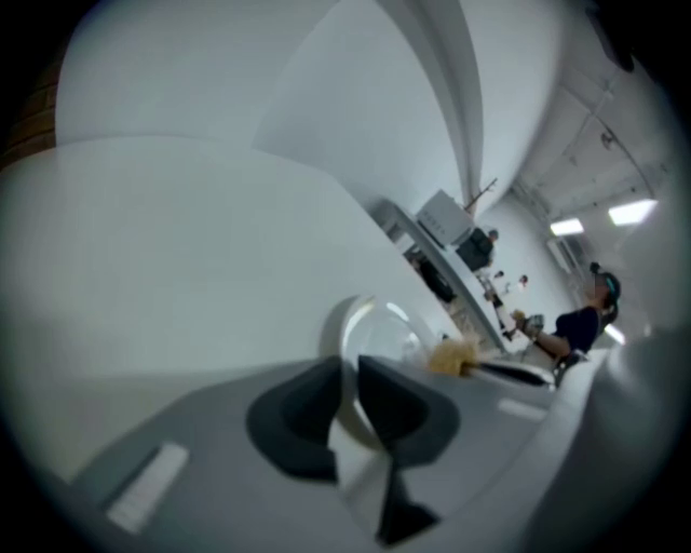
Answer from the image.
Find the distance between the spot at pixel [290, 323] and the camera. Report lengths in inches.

4.3 inches.

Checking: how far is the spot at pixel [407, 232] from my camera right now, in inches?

34.2 inches.

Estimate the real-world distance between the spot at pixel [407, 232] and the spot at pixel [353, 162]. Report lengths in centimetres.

46.8 centimetres.

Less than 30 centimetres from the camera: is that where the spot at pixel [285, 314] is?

Yep.

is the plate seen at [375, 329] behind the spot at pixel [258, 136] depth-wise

Nope.

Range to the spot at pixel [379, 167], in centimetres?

74.4 centimetres.

